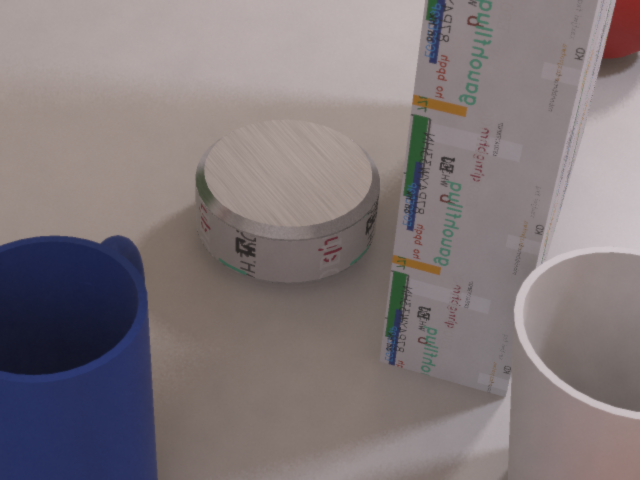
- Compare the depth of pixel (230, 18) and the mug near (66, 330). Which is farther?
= pixel (230, 18)
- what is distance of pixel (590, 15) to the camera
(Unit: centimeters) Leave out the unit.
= 40.2
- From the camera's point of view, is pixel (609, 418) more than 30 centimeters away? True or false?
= True.
